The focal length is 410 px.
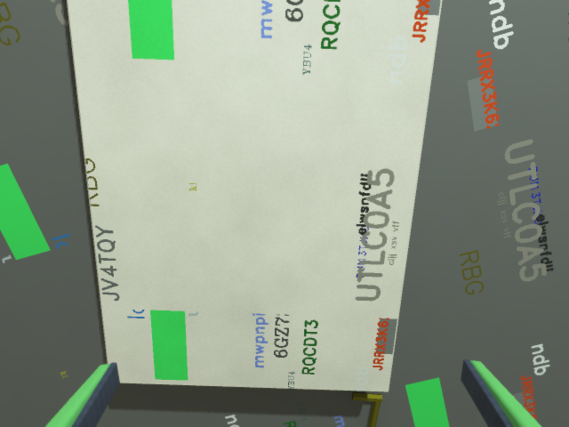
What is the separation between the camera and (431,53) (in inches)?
5.63

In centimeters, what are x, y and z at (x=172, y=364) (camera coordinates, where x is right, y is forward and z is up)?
(-5.0, 18.3, -6.8)

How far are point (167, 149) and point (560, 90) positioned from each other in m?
0.164

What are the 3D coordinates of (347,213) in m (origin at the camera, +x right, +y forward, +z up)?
(0.025, 0.161, 0.000)

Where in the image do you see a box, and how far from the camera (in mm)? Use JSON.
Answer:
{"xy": [252, 183], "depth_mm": 157}

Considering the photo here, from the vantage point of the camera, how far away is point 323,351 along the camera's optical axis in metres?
0.180

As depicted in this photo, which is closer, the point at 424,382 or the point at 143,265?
the point at 143,265

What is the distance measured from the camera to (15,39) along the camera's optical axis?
0.166 m

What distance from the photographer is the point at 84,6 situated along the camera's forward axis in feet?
0.456

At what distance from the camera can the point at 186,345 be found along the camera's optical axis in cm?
18.0

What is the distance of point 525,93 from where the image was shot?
172 millimetres

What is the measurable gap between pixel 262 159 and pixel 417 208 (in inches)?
3.10

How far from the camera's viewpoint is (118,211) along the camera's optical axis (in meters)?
0.161

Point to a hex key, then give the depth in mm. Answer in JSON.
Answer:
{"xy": [375, 405], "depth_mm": 216}

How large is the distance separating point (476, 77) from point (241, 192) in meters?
0.109

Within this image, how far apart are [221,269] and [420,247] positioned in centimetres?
9.4

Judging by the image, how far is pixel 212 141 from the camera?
15.3 cm

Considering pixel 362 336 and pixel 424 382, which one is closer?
pixel 362 336
